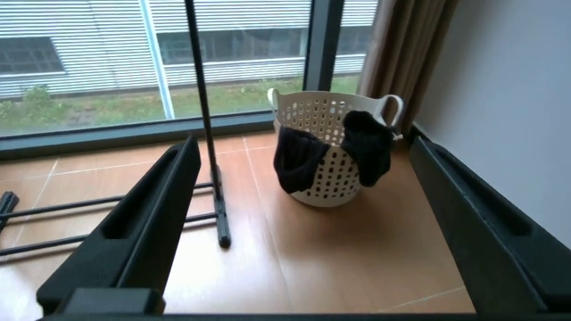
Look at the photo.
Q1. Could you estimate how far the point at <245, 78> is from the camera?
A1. Somewhere near 135.5 cm.

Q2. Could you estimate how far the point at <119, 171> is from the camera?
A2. Somewhere near 114.0 cm.

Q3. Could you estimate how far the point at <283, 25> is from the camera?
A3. Somewhere near 127.0 cm.

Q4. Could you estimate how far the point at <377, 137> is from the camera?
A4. Somewhere near 80.4 cm.

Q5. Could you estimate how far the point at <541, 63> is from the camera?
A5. Somewhere near 85.5 cm.

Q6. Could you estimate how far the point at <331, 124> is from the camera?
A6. Somewhere near 115.7 cm.

